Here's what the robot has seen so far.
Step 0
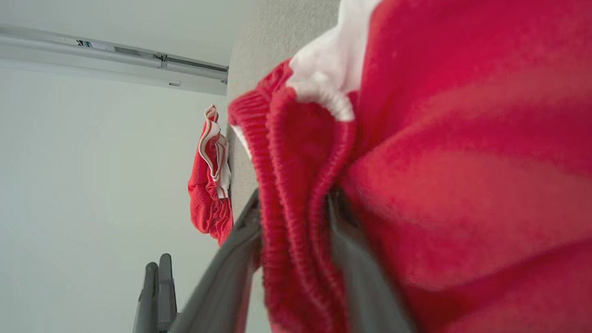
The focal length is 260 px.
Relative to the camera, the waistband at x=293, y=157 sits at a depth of four inches.
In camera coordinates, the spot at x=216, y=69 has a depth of forty-six inches.
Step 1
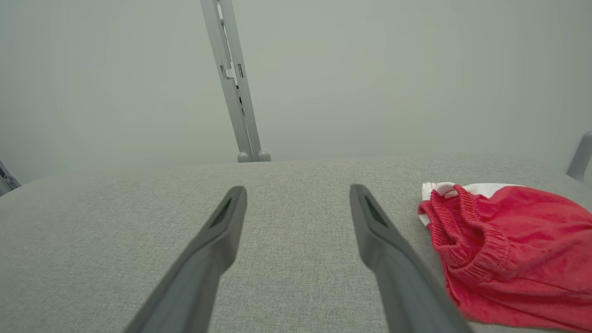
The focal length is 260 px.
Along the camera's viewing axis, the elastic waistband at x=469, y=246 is eight inches out.
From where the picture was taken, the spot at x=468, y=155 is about seventeen inches away.
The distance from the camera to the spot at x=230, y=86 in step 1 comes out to twenty-nine inches.
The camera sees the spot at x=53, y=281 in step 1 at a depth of eleven inches.
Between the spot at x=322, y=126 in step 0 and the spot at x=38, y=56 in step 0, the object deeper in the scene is the spot at x=38, y=56 in step 0.
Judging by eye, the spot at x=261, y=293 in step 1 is nine inches from the camera.
